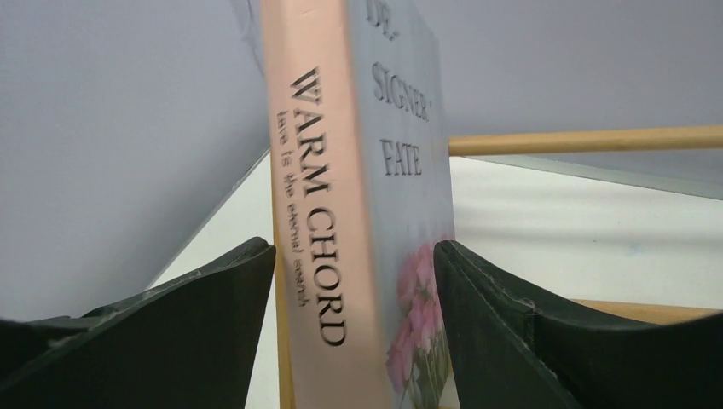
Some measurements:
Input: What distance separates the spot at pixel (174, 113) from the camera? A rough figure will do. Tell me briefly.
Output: In this image, the depth of the spot at pixel (174, 113) is roughly 18 inches.
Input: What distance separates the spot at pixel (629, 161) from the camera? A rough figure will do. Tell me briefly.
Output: In this image, the depth of the spot at pixel (629, 161) is roughly 14 inches.
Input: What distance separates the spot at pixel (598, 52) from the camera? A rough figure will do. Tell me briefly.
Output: In this image, the depth of the spot at pixel (598, 52) is roughly 13 inches.
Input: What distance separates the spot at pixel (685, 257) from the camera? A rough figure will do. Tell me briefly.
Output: In this image, the depth of the spot at pixel (685, 257) is roughly 12 inches.
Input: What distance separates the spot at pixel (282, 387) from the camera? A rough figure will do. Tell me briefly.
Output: In this image, the depth of the spot at pixel (282, 387) is roughly 7 inches.
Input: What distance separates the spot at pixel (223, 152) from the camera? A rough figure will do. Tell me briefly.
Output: In this image, the depth of the spot at pixel (223, 152) is roughly 21 inches.
